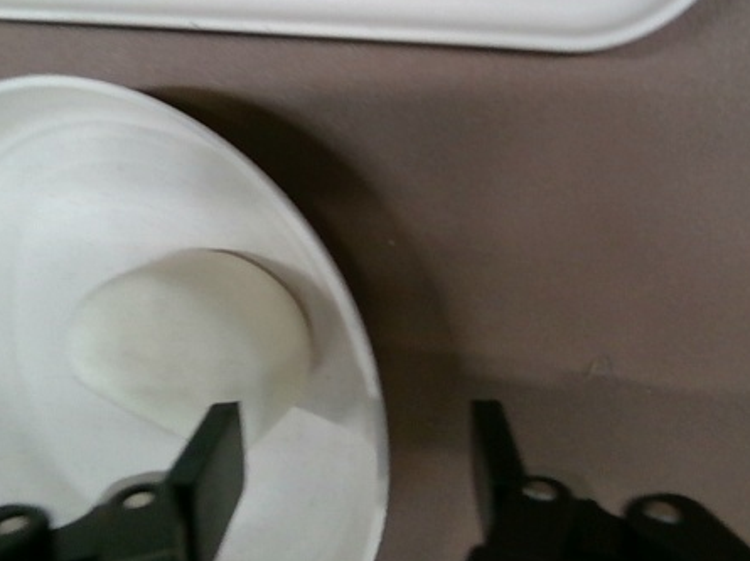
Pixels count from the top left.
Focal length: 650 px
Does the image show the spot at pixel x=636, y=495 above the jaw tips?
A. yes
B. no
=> B
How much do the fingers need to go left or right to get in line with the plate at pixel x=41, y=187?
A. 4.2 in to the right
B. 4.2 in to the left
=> B
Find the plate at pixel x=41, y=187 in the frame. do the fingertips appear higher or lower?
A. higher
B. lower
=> B
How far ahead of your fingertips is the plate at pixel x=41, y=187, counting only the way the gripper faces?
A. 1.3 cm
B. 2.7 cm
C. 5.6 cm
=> C
